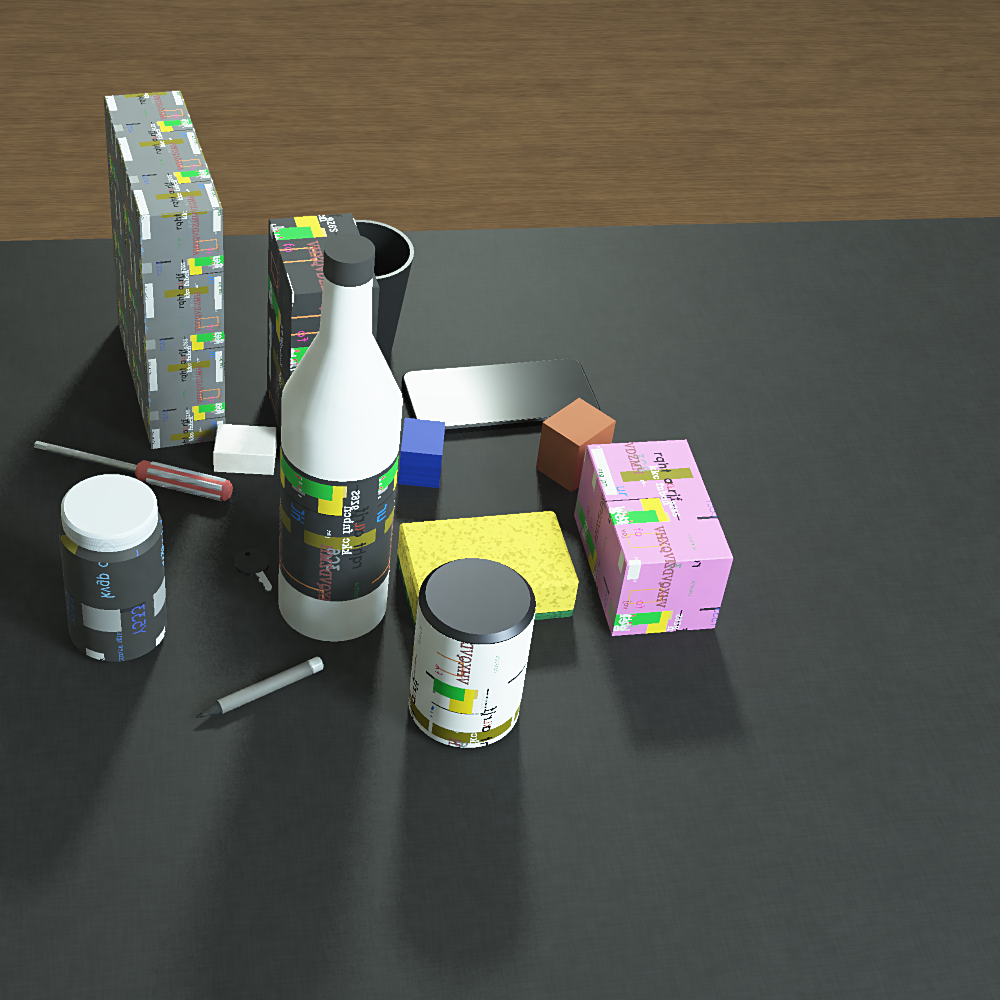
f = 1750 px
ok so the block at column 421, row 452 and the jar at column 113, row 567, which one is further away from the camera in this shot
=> That would be the block.
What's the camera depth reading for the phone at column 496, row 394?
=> Roughly 1.40 metres.
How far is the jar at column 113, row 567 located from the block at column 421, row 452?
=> About 0.28 metres.
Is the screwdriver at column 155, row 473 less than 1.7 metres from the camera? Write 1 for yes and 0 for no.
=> 1
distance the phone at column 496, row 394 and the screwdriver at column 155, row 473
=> Just about 0.28 metres.
